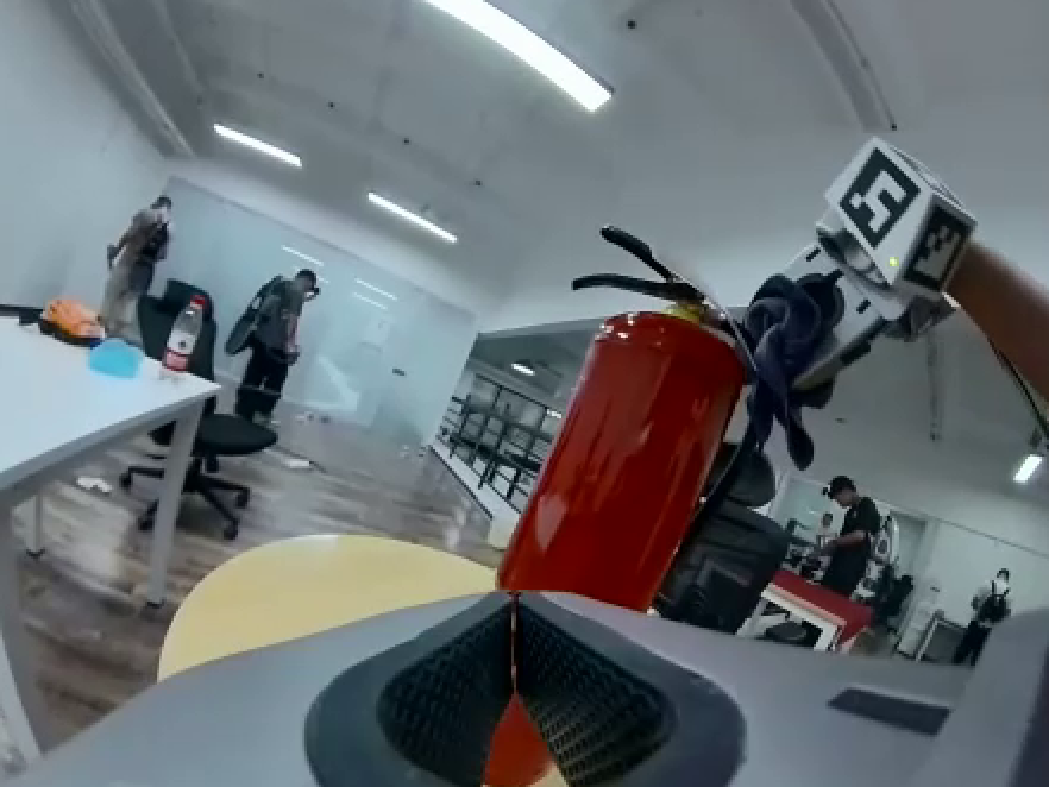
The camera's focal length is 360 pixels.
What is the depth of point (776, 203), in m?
1.948
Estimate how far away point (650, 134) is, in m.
2.542
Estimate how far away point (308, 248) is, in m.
4.608
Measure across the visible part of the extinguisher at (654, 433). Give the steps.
Actual size ≈ 11.9 cm
Endpoints: (568, 410), (717, 450)
Apparent size = √((717 - 568)² + (450 - 410)²) = 154 px
